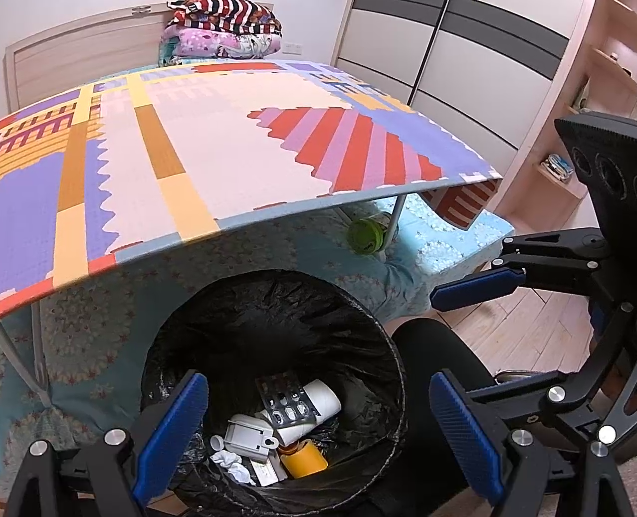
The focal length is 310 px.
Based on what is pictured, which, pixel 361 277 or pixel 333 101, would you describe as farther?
pixel 361 277

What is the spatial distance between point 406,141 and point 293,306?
10.34 inches

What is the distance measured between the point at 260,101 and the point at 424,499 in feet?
1.59

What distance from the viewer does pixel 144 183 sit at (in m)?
0.21

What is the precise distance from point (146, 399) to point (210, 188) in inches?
6.99

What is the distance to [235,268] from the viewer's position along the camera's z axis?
0.49 m

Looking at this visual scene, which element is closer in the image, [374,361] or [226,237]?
[374,361]

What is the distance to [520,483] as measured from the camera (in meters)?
0.05

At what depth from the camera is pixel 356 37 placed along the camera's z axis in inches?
77.53

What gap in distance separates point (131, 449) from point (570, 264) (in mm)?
208

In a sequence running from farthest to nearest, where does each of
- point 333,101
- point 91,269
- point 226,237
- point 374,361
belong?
1. point 226,237
2. point 333,101
3. point 374,361
4. point 91,269

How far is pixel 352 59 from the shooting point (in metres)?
2.09

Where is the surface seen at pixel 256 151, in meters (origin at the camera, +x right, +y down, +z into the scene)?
(-0.057, -0.101, 0.271)

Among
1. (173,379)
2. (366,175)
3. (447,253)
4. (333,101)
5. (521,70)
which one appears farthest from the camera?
(521,70)

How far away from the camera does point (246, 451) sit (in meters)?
0.31

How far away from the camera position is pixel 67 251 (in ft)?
0.49

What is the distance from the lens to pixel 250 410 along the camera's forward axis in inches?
13.87

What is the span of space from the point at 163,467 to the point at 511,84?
193.8 centimetres

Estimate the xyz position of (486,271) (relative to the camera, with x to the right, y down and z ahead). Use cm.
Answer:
(10.0, 0.6, 16.3)

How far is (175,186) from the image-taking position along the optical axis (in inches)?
8.41

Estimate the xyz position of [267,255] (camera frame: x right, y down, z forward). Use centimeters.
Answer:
(-8.9, -0.6, 52.7)

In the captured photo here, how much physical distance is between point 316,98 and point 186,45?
1.38 metres

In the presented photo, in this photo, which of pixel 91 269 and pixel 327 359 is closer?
pixel 91 269
